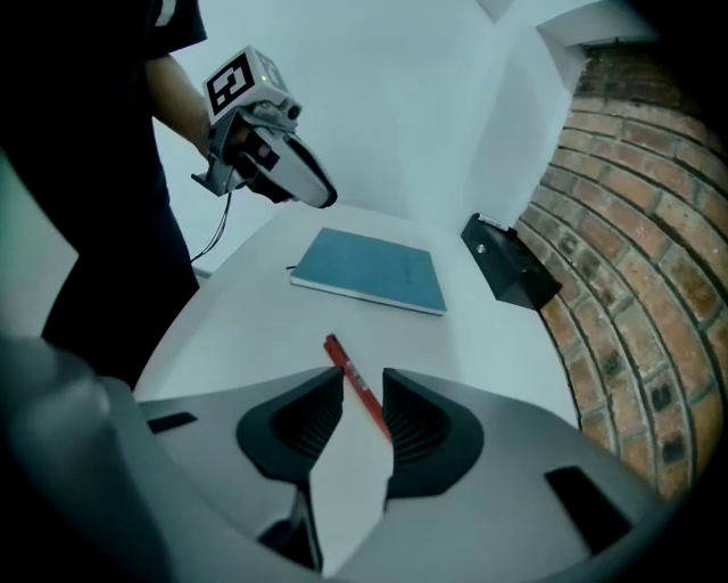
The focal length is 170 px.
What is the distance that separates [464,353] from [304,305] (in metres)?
0.208

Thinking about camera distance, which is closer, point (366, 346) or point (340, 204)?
point (366, 346)

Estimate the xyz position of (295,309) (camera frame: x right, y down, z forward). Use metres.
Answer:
(-0.080, 0.027, 0.194)

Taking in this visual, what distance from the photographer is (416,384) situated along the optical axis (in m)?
0.077

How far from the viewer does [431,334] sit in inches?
7.98

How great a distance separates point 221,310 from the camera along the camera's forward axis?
17.1 cm

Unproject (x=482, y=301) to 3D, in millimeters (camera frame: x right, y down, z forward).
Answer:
(212, 27, 266)

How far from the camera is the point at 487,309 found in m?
0.254

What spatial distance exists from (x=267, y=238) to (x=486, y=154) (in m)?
0.530

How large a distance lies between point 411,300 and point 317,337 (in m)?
0.126

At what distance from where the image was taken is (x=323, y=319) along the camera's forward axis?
0.633ft

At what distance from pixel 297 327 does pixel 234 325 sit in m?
0.073

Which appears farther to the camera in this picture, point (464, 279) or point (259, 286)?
point (464, 279)

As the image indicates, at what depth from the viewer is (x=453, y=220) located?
43.6 cm

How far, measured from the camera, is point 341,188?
428 millimetres

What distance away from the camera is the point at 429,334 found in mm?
202

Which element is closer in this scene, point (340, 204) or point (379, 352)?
point (379, 352)

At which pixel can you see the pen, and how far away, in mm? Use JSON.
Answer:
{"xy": [355, 377], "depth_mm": 148}
